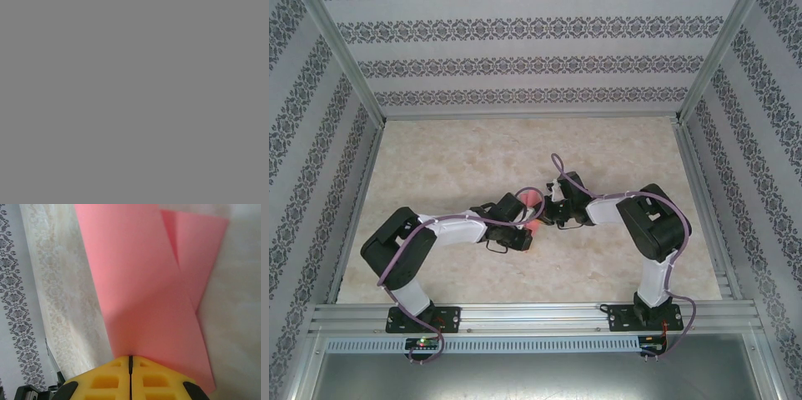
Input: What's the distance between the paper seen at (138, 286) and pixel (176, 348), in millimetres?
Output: Looks like 37mm.
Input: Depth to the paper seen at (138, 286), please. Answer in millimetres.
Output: Somewhere near 84mm.
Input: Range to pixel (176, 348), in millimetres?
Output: About 80mm.
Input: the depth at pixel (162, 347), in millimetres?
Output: It's 83mm away.
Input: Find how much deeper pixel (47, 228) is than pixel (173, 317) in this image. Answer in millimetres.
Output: Just about 184mm.
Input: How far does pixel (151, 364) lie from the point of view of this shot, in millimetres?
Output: About 78mm from the camera.
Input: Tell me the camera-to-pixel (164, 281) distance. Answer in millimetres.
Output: Close to 77mm.
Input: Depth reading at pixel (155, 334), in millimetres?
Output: I'd say 84mm.
